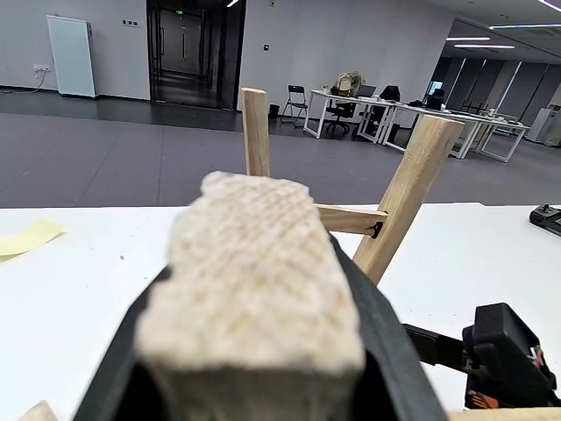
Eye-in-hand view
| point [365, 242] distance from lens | 22.0 cm. |
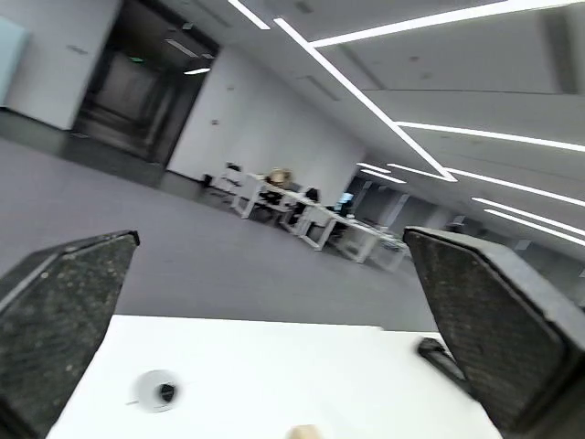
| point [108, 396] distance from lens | 29.6 cm. |
